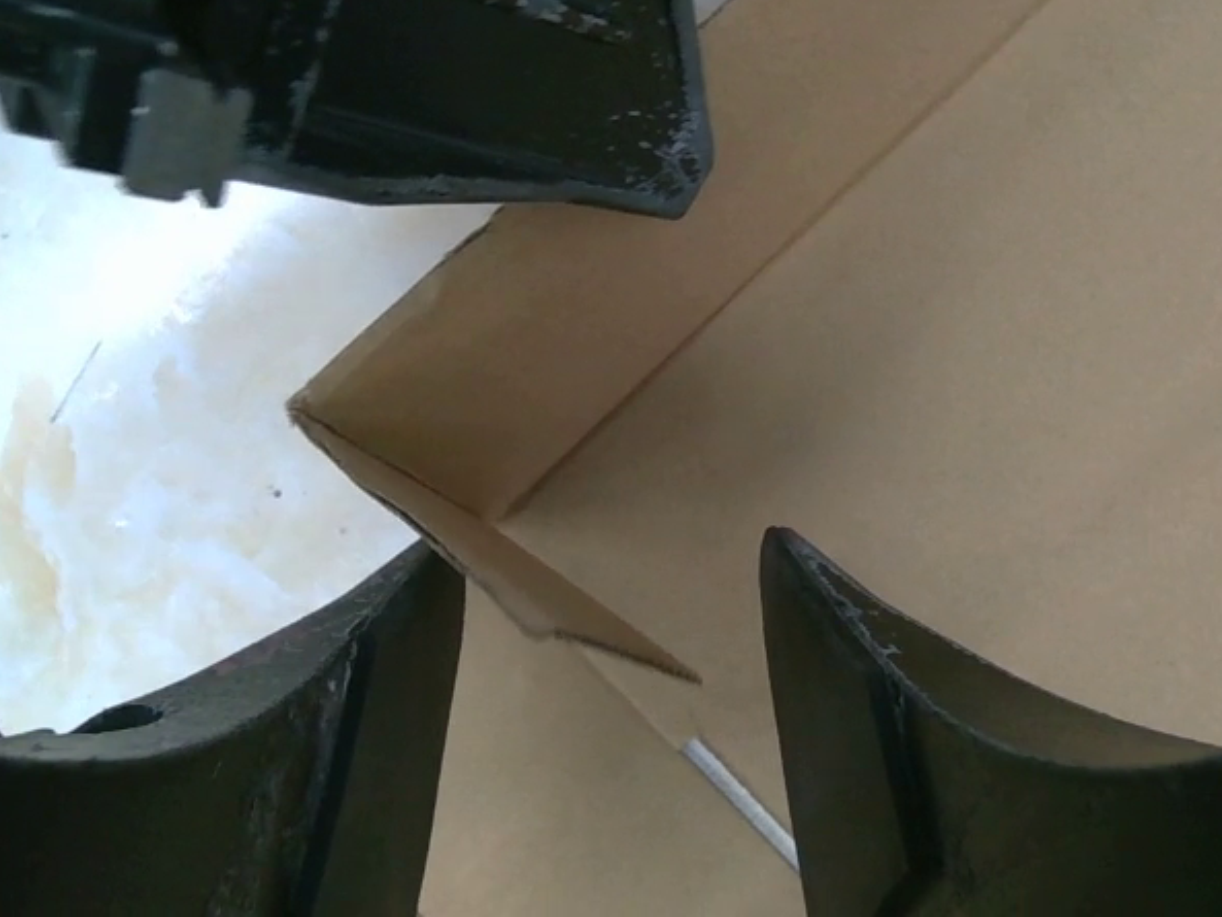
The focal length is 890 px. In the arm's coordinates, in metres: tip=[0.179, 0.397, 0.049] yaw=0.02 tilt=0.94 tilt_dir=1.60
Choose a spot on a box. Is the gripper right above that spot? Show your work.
Box: at (1058, 328)
Where the gripper would land: (619, 539)
Error right in the image ≈ 0.091 m
Error up in the image ≈ 0.044 m
Image right, in the arm's axes = (cos(yaw), sin(yaw)) = (cos(0.02), sin(0.02)) = (1.000, 0.020)
Image up, in the arm's axes = (-sin(yaw), cos(yaw)) = (-0.020, 1.000)
Move = error right × image right + error up × image up = 0.091 × (1.000, 0.020) + 0.044 × (-0.020, 1.000) = (0.090, 0.046) m
New position = tip + move = (0.179, 0.397) + (0.090, 0.046) = (0.269, 0.443) m
Length of the move = √(0.090² + 0.046²) = 0.101 m
Lined up (within 0.02 m)? 0.101 ≥ 0.02, so no
